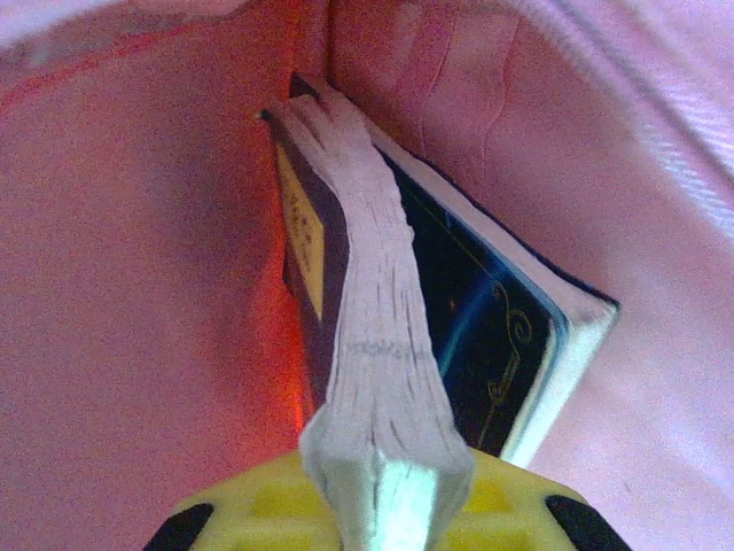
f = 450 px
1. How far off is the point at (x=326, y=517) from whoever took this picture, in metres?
It's about 0.060 m away.
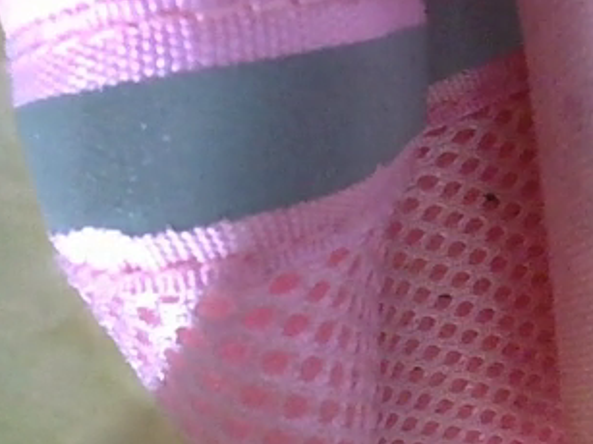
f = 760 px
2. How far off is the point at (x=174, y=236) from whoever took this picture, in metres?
It's about 0.055 m away.
